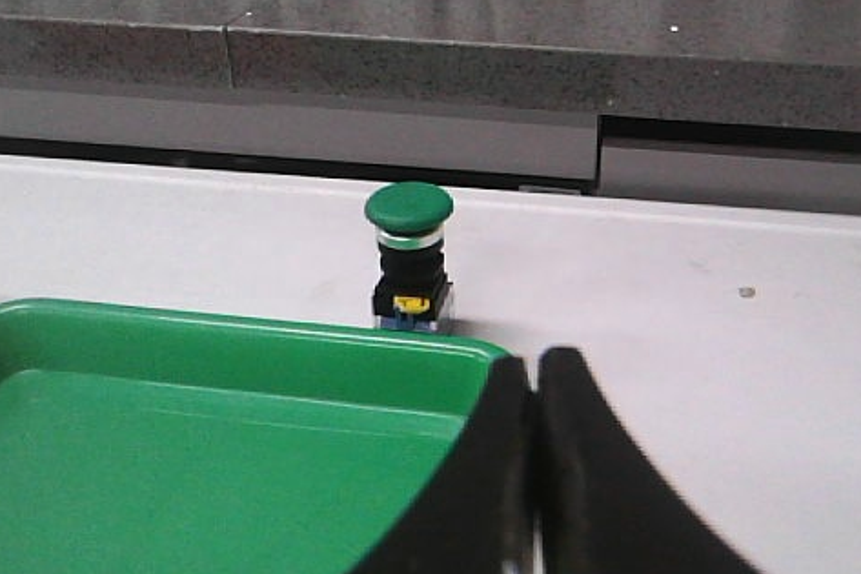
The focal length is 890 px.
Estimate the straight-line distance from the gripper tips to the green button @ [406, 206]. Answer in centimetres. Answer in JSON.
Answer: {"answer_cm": 27.6}
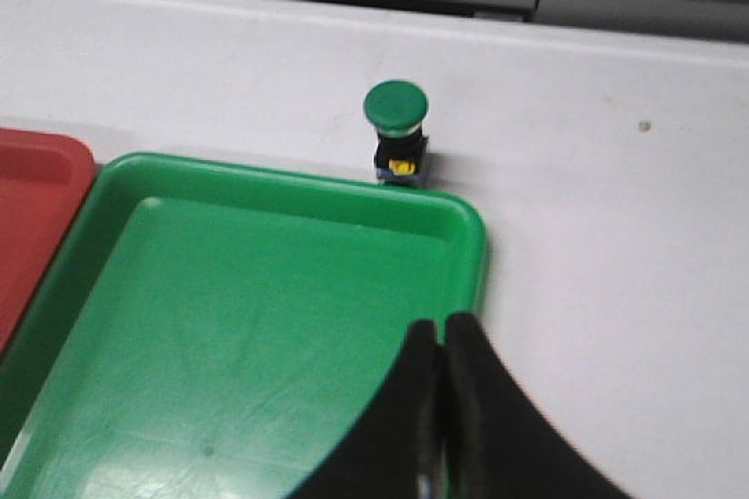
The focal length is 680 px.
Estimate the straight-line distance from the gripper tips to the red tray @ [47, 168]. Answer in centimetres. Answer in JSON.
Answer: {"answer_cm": 42.7}
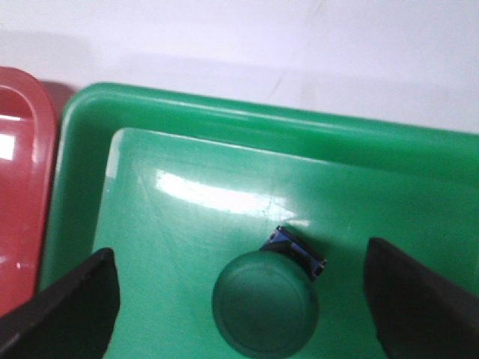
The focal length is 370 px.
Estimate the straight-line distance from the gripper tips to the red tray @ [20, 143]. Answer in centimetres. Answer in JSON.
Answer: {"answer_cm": 20.2}
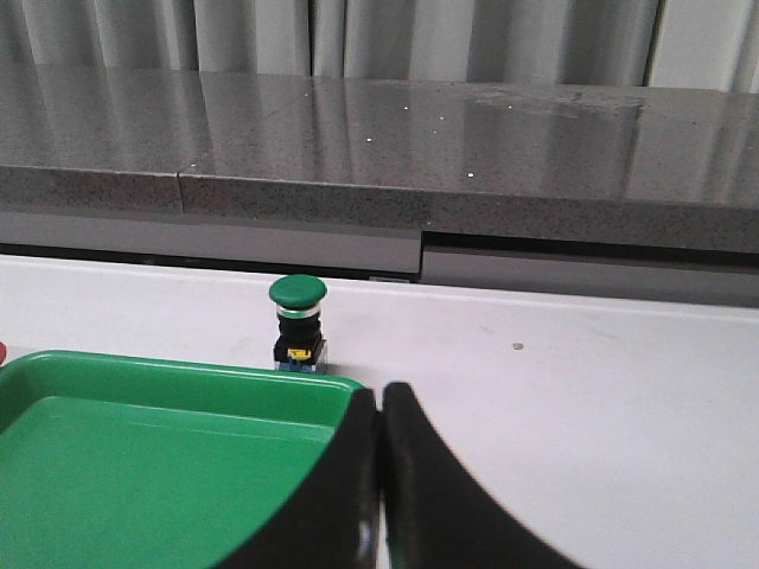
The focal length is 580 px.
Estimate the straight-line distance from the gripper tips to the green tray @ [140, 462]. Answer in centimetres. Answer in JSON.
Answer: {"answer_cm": 28.5}
